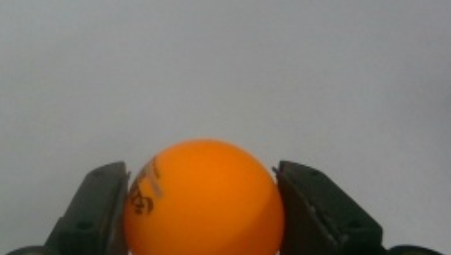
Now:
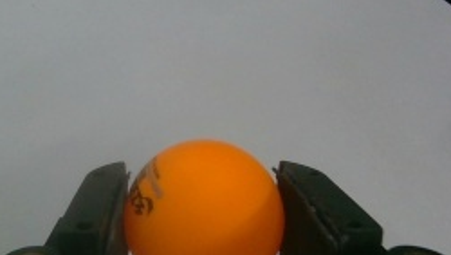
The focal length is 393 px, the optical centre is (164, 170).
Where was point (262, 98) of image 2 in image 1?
[116, 101]
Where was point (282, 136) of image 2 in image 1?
[146, 155]
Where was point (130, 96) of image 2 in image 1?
out of view
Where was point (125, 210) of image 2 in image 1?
on the gripper
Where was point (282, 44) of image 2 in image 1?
[150, 17]
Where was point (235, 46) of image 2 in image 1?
[78, 29]
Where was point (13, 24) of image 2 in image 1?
out of view
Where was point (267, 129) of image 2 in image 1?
[122, 148]
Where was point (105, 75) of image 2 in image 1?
out of view
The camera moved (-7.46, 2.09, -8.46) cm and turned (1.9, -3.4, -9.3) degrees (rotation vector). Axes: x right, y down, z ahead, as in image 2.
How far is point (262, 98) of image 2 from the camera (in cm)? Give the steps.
Match in image 1: (116, 101)
Lens distortion: small
Without the rotation = (116, 101) rotated by (-1.9, 3.4, 9.3) degrees = (150, 110)
Parallax in x = 150 - 262 = -112 px
Pixels from centre = 150 - 164 = -14 px
Depth = (focal length * move right - pixels from centre * move ahead) / parallax = (393 * (-7.46) - (-14) * (-8.46)) / (-112) = (-2931.78 - 118.44) / (-112) = -3050.22 / (-112) = 27.2 cm
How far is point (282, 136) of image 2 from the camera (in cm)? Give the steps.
Match in image 1: (146, 155)
Lens distortion: small
Without the rotation = (146, 155) rotated by (-1.9, 3.4, 9.3) degrees = (171, 167)
Parallax in x = 171 - 282 = -111 px
Pixels from centre = 171 - 164 = 7 px
Depth = (focal length * move right - pixels from centre * move ahead) / parallax = (393 * (-7.46) - 7 * (-8.46)) / (-111) = (-2931.78 - (-59.22)) / (-111) = -2872.56 / (-111) = 25.9 cm
